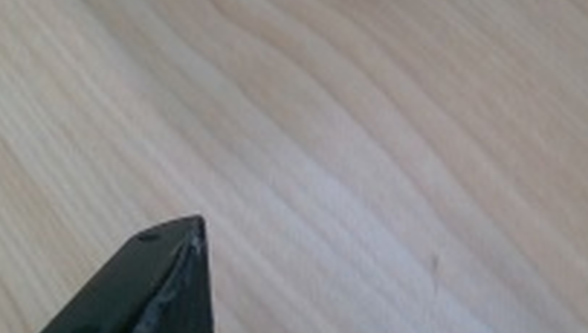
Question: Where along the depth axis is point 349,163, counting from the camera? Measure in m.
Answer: 0.17

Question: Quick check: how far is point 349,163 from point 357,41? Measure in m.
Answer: 0.04

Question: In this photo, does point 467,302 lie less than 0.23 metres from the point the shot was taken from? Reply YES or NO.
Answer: YES.

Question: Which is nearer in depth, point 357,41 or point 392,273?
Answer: point 392,273

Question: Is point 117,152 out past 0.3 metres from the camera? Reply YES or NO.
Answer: NO.

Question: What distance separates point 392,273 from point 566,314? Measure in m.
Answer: 0.05

